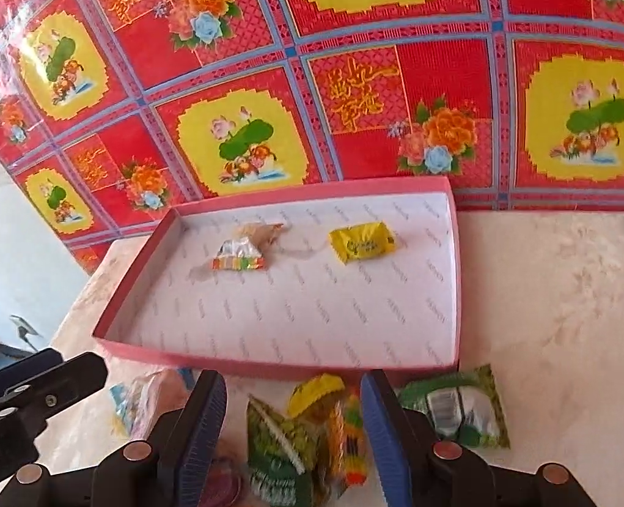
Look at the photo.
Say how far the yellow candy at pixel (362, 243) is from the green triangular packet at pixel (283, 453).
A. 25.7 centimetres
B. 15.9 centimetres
B
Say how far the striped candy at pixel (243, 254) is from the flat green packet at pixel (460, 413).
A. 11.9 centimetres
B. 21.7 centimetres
B
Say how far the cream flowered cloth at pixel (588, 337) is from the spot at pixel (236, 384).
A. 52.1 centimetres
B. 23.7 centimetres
B
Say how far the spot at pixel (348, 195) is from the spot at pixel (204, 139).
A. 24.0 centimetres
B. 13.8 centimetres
B
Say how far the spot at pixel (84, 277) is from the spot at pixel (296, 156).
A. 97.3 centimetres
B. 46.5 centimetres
B
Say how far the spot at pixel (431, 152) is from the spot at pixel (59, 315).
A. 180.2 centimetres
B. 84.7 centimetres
B
